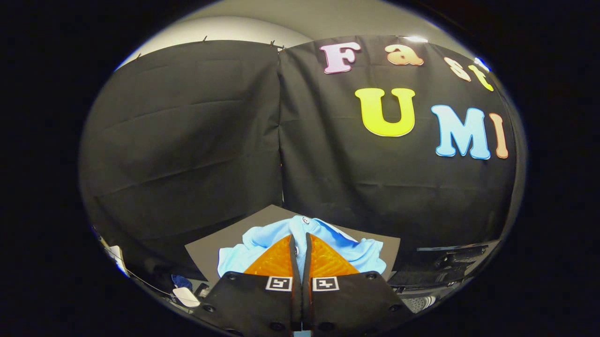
**Question:** Who is nearer to the camera, pixel [206, 203] or pixel [239, 190]?
[1] pixel [239, 190] [2] pixel [206, 203]
**Answer:** 2

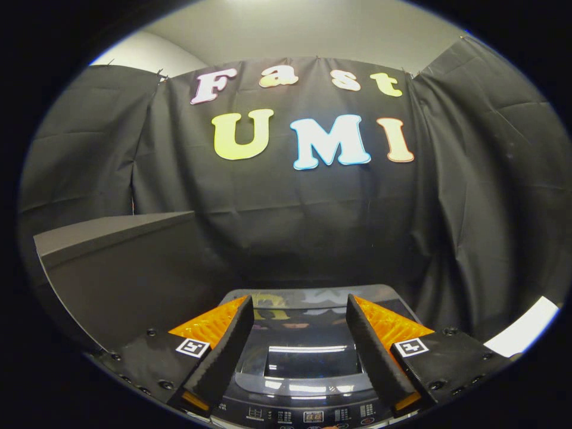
**Question:** Who is nearer to the camera, pixel [422, 109] or pixel [150, 273]?
[1] pixel [422, 109] [2] pixel [150, 273]
**Answer:** 2

